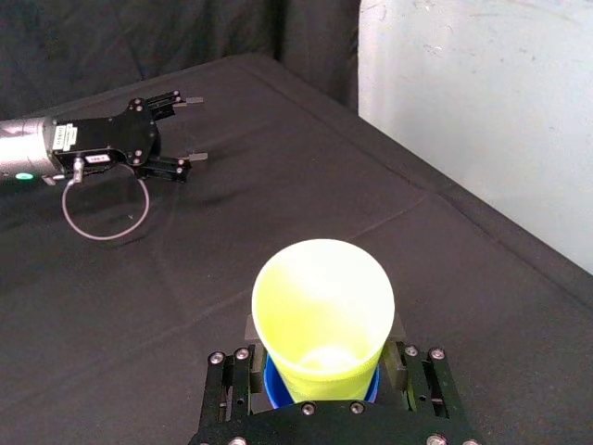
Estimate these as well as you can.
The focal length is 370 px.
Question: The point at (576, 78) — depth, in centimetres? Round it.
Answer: 52 cm

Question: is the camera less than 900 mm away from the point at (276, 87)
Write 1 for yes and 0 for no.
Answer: 1

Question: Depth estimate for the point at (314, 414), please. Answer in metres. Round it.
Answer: 0.12 m

